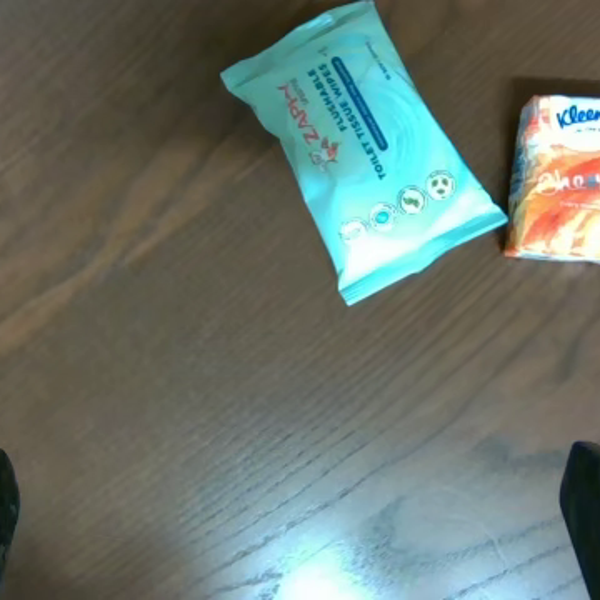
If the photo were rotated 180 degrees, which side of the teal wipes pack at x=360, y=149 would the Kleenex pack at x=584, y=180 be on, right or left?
Left
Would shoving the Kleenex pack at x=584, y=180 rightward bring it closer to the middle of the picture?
No
